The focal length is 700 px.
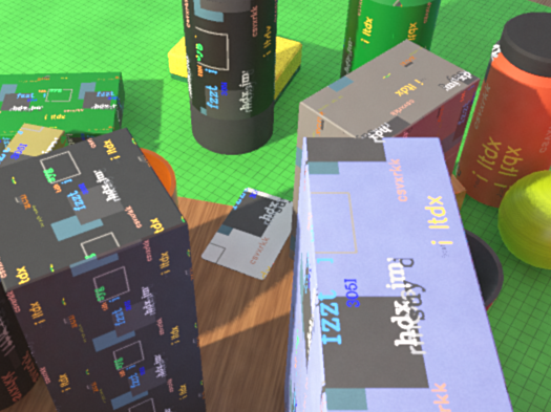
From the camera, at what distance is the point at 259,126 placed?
0.615 m

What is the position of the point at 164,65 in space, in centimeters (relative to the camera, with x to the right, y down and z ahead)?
(-11.4, -14.4, 71.8)

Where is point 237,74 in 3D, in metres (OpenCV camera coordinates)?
(-0.031, -0.105, 0.565)

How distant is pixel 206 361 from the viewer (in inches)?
18.84

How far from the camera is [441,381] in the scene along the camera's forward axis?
0.729 ft

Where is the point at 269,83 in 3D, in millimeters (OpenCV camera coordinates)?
(-6, -103, 593)

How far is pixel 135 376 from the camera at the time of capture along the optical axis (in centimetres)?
34.3

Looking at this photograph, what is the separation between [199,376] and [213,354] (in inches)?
4.26

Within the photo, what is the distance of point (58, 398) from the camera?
0.322 m

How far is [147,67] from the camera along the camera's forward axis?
2.346ft

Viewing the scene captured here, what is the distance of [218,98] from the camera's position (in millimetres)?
582

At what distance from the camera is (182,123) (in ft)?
2.151

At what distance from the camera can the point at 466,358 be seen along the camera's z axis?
0.228m
